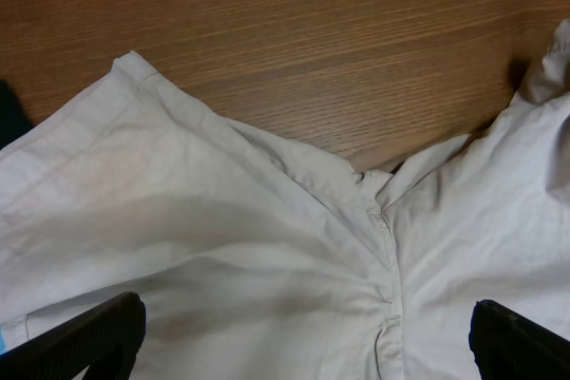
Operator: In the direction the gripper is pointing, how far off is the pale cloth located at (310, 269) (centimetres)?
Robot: 15.5 centimetres
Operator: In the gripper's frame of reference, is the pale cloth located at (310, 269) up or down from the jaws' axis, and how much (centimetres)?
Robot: down: 11.1 centimetres
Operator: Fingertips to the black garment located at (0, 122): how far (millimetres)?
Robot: 302 millimetres
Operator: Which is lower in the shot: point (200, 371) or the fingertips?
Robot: point (200, 371)
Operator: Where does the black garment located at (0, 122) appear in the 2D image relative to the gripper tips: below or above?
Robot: above
